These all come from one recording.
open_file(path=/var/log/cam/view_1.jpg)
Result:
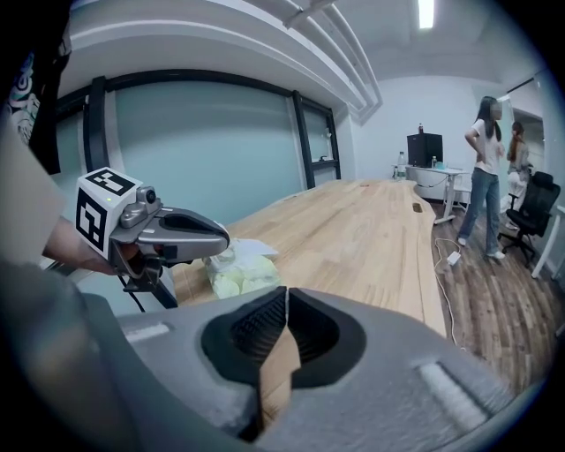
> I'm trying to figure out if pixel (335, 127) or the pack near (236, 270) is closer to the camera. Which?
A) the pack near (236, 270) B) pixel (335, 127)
A
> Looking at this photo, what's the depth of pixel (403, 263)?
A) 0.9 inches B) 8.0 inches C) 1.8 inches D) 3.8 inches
B
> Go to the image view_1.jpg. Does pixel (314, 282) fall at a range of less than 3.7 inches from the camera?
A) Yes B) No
B
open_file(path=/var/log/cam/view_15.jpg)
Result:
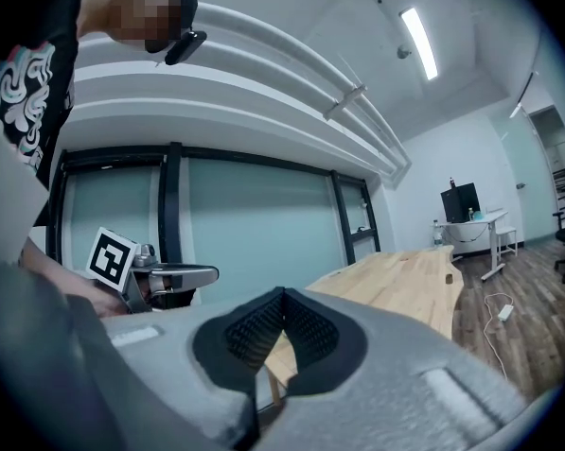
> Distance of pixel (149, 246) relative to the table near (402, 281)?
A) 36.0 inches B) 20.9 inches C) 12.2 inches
A
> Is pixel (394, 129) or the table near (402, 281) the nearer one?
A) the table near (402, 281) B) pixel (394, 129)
A
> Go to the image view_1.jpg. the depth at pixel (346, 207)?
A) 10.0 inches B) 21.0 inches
B
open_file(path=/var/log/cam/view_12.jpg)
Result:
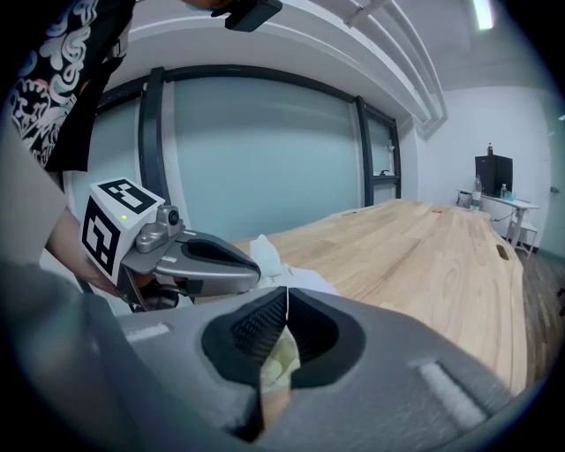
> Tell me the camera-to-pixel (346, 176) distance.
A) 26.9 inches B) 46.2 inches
B
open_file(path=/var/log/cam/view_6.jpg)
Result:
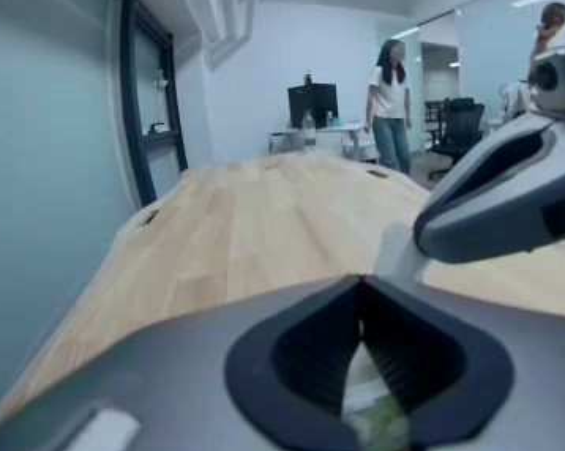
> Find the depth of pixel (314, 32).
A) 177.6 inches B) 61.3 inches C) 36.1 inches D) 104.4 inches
D
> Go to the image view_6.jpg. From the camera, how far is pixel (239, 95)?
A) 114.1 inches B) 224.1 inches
A
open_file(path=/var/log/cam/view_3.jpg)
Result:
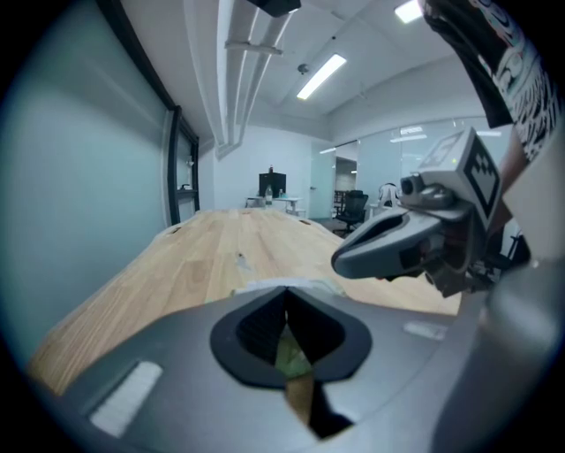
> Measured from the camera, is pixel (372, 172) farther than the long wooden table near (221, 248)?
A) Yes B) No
A
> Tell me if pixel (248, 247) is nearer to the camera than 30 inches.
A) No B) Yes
B
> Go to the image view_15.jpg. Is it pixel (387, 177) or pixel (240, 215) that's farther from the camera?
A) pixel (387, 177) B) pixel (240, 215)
A
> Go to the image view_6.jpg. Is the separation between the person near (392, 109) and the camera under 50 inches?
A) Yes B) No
B
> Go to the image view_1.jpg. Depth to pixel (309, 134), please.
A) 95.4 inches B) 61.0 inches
B
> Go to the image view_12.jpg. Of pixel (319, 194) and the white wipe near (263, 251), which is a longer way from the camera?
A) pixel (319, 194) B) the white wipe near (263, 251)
A
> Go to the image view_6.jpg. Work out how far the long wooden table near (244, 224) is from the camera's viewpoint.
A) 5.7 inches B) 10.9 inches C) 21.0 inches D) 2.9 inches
C
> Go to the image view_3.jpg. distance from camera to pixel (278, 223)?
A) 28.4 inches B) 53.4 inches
A
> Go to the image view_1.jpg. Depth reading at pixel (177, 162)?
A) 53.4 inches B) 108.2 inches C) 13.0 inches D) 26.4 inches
D
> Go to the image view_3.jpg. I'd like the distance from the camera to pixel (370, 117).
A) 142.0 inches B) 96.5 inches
B
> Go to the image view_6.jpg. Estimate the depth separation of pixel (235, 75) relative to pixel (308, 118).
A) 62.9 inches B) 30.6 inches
A
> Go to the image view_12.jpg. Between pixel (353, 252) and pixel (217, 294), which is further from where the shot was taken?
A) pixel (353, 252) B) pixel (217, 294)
A
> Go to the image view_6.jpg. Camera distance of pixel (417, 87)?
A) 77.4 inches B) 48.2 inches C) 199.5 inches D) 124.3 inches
D
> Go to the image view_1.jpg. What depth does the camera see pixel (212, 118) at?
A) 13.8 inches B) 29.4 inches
B
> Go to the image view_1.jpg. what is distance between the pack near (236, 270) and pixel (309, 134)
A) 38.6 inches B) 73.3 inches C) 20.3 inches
B
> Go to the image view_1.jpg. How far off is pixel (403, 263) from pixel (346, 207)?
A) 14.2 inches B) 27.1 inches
A
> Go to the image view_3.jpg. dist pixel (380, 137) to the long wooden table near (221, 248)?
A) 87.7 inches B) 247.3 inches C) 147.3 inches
C
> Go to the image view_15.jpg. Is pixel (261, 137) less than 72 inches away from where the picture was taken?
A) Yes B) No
A
